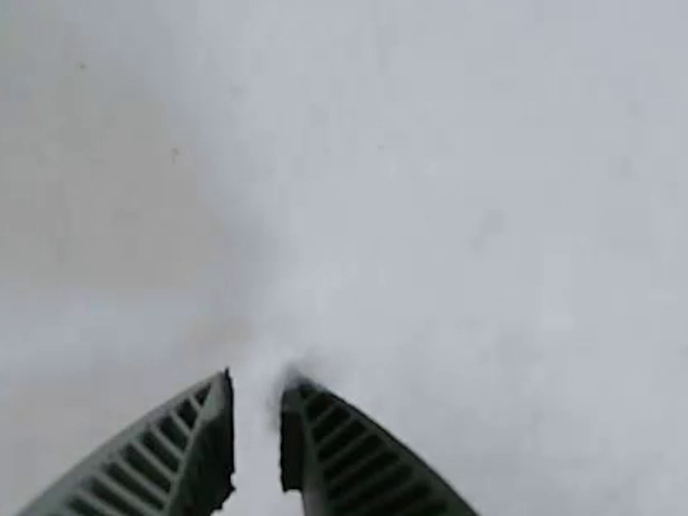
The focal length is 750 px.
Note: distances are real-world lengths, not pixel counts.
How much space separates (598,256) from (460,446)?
47 millimetres

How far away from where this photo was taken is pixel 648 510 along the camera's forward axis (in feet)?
0.534

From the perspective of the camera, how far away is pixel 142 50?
14.0cm

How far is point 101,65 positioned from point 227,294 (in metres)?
0.050

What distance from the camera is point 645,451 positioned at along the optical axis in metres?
0.161

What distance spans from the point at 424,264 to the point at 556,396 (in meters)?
0.039

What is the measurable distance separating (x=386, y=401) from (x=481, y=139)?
55 millimetres

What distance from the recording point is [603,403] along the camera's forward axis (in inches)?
6.27

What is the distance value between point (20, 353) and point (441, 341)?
8.3 cm

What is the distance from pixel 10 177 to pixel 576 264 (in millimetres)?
112

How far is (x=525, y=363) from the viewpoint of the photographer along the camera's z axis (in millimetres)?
156

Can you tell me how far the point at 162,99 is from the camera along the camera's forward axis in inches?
5.58

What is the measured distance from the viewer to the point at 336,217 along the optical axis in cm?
14.8

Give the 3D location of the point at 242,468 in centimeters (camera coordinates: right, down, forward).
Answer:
(-2.0, 4.2, 15.0)

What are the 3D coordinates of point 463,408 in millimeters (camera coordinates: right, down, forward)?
(24, 30, 155)

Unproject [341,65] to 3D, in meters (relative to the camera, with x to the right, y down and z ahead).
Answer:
(-0.001, -0.037, 0.146)

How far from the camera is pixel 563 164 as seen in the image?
154 millimetres

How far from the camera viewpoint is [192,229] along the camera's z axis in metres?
0.144
